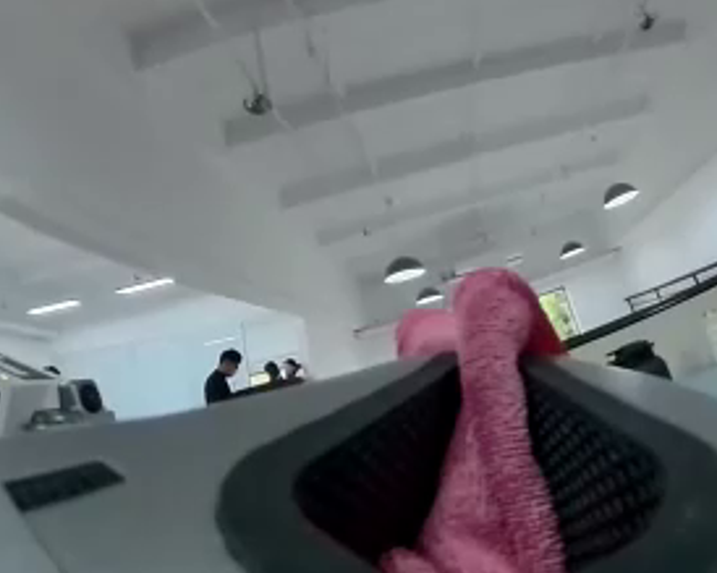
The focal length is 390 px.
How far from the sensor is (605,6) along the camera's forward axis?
260.4 cm

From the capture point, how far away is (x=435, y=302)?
7.368m

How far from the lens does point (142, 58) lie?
2.627 meters

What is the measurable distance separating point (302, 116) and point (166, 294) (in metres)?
3.886

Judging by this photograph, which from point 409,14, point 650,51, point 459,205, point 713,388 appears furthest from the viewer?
point 459,205

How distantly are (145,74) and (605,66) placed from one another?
15.922ft

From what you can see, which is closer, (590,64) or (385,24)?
(385,24)

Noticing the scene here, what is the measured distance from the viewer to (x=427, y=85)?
3529 millimetres

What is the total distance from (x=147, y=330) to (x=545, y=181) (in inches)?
264.11

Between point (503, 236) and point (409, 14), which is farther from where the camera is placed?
point (503, 236)

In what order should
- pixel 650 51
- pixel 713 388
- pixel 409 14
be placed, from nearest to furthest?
pixel 713 388 < pixel 409 14 < pixel 650 51

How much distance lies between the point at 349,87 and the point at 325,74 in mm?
513

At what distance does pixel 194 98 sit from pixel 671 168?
6232 mm

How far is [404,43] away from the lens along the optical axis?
304.0cm

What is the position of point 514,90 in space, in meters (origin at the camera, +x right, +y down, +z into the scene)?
(1.721, -2.220, 3.886)

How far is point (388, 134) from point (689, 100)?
4054mm

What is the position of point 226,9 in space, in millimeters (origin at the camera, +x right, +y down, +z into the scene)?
(-1083, -1850, 2440)

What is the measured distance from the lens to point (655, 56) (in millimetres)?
3315

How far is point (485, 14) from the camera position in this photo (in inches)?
107.51

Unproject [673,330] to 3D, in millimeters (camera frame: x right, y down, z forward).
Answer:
(1027, 226, 1095)

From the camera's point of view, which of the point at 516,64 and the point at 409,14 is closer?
the point at 409,14

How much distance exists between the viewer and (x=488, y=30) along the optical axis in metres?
2.936

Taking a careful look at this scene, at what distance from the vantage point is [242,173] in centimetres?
455.8
